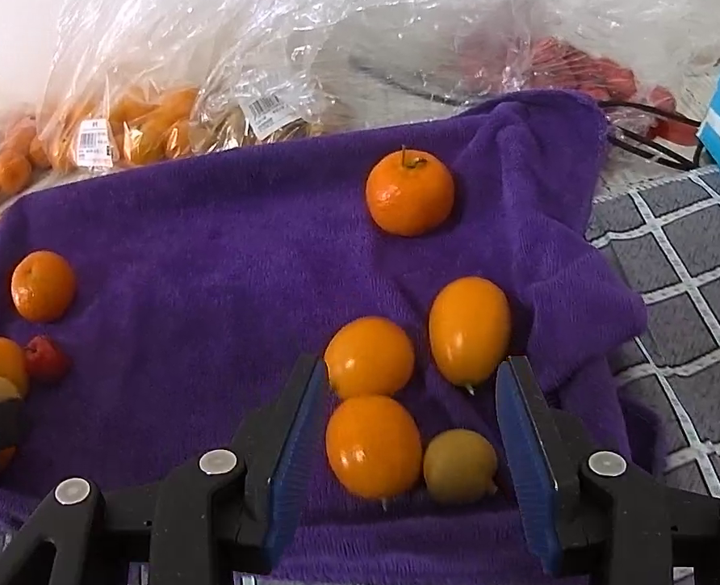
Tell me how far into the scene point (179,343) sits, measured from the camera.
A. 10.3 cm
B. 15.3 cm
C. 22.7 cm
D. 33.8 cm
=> C.
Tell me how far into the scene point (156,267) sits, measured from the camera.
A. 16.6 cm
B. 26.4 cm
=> B.
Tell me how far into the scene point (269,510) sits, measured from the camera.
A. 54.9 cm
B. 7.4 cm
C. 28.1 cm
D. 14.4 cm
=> B.
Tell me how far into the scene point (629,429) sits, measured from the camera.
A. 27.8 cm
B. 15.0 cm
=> B.
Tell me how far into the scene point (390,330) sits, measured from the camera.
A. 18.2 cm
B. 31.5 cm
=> A.
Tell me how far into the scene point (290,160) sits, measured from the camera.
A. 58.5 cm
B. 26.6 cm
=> B.
